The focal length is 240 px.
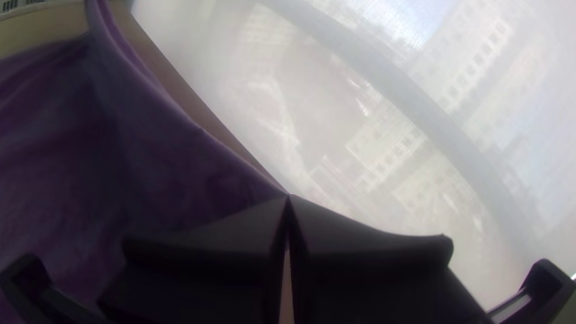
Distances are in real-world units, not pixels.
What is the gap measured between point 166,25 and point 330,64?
0.66 meters

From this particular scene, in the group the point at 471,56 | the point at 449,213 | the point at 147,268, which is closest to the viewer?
the point at 147,268

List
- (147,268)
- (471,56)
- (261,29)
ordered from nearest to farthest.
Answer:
(147,268) < (471,56) < (261,29)

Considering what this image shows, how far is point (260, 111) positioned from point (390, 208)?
396 millimetres

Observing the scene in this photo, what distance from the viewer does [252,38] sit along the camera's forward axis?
1.792 ft

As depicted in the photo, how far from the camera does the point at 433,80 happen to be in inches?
14.31

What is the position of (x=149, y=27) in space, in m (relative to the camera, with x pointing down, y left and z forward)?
(-0.554, 0.592, 0.753)

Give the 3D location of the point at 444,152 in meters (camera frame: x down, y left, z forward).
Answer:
(-0.012, -0.306, 0.392)

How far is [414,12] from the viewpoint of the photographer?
33.3 centimetres

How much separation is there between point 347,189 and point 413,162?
0.537 ft

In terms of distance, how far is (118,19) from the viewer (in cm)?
37.2

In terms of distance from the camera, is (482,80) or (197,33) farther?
(197,33)

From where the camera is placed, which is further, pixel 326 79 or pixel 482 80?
pixel 326 79

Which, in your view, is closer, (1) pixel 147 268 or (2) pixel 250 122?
(1) pixel 147 268

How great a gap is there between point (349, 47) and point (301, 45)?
0.12 metres

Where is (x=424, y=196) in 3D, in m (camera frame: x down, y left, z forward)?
(0.079, -0.286, 0.437)

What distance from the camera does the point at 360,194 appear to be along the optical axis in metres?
0.52

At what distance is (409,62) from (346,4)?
0.18 metres

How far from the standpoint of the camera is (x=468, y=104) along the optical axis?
33.5 cm

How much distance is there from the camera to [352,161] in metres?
0.51

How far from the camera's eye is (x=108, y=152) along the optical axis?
19.4 centimetres

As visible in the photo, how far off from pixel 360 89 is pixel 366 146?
0.396ft

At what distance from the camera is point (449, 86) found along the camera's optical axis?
1.145ft
